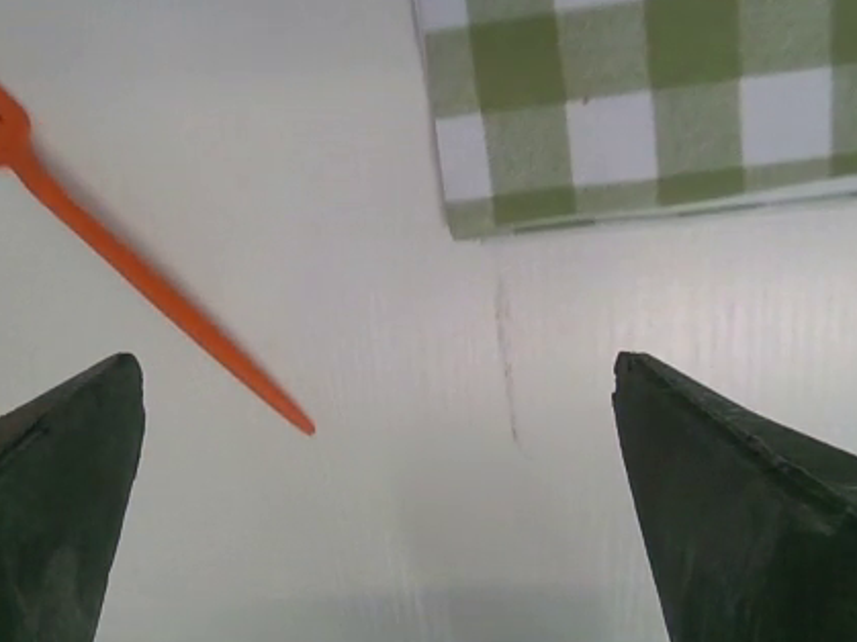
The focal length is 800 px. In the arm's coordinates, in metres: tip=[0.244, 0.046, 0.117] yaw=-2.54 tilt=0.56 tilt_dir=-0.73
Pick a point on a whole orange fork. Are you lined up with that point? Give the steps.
Whole orange fork: pixel (76, 225)
Spot straight below the gripper: (430, 223)
Error right in the picture ≈ -0.113 m
Error up in the picture ≈ -0.002 m
Picture right, in the arm's axes = (cos(yaw), sin(yaw)) = (cos(-2.54), sin(-2.54)) = (-0.824, -0.566)
Picture up, in the arm's axes = (-sin(yaw), cos(yaw)) = (0.566, -0.824)
Move = error right · picture right + error up · picture up = -0.113 · (-0.824, -0.566) + (-0.002) · (0.566, -0.824) = (0.092, 0.066) m
Target = tip + move = (0.244, 0.046) + (0.092, 0.066) = (0.336, 0.112) m
Distance to move = √(0.092² + 0.066²) = 0.113 m
Lined up (within 0.02 m)? 0.113 ≥ 0.02, so no
